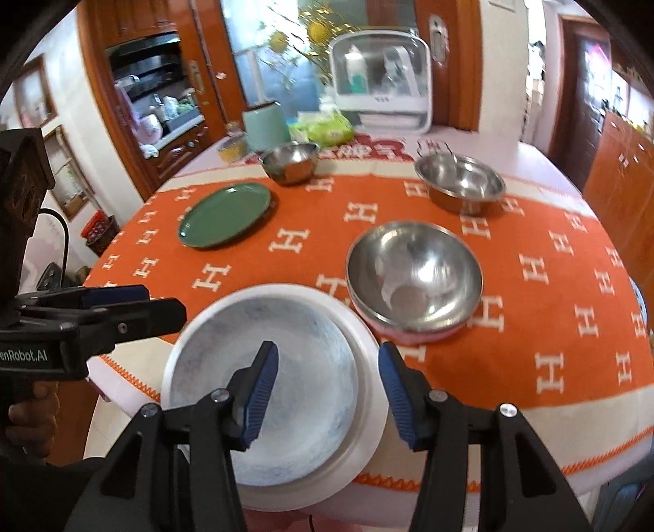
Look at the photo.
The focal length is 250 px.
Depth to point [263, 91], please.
59.7 cm
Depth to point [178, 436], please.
6.1 cm
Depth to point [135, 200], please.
113.4 cm
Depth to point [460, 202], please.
30.4 cm
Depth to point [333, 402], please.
19.5 cm
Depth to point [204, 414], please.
6.4 cm
